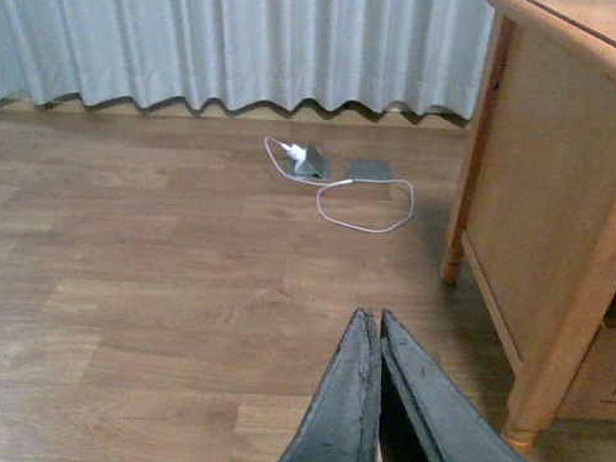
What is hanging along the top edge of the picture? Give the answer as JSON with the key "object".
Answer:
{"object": "curtain"}
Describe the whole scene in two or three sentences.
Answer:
A room with a brown wood-look floor is seen from above, with a pale curtain hanging along the far side. A white cable lies on the floor near an open floor outlet, and a piece of wooden furniture stands on the right. The dark fingers of a gripper reach in from the bottom of the picture.
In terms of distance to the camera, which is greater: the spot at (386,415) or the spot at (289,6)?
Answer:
spot at (289,6)
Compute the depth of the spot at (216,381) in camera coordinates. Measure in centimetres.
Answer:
77.6
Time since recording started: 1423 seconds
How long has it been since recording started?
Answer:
1423 seconds
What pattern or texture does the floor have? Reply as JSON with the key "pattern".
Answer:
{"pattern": "wood grain planks"}
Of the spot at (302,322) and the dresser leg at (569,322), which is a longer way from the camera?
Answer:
spot at (302,322)
